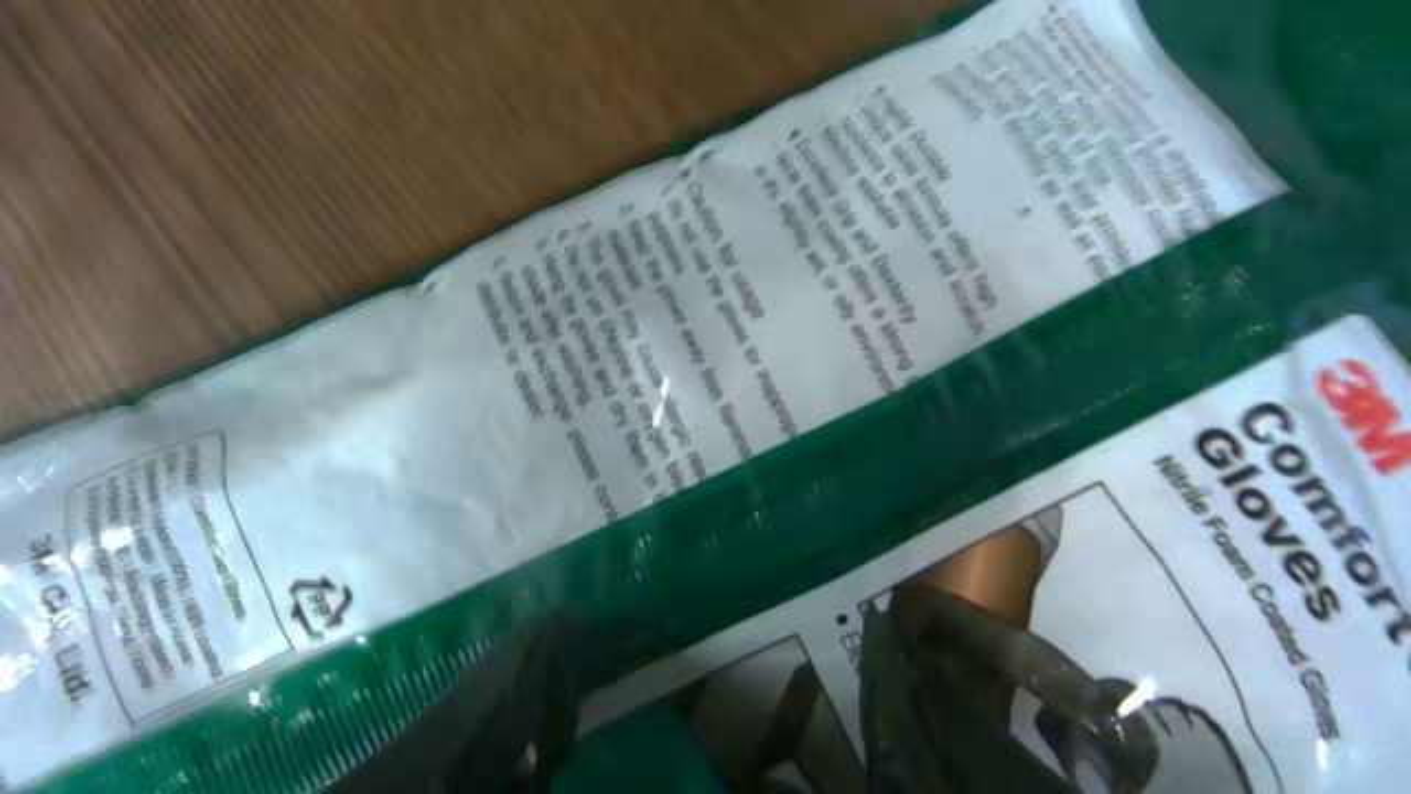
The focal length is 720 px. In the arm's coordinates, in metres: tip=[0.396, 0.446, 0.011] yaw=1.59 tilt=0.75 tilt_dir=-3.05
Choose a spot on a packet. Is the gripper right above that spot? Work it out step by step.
Packet: pixel (296, 526)
Spot straight below the gripper: (697, 657)
Error right in the image ≈ -0.056 m
Error up in the image ≈ 0.016 m
Image right, in the arm's axes = (cos(yaw), sin(yaw)) = (cos(1.59), sin(1.59)) = (-0.019, 1.000)
Image up, in the arm's axes = (-sin(yaw), cos(yaw)) = (-1.000, -0.019)
Move = error right × image right + error up × image up = -0.056 × (-0.019, 1.000) + 0.016 × (-1.000, -0.019) = (-0.015, -0.056) m
Target = tip + move = (0.396, 0.446) + (-0.015, -0.056) = (0.381, 0.390) m
Length of the move = √((-0.015)² + (-0.056)²) = 0.058 m
Lined up (within 0.02 m)? 0.058 ≥ 0.02, so no
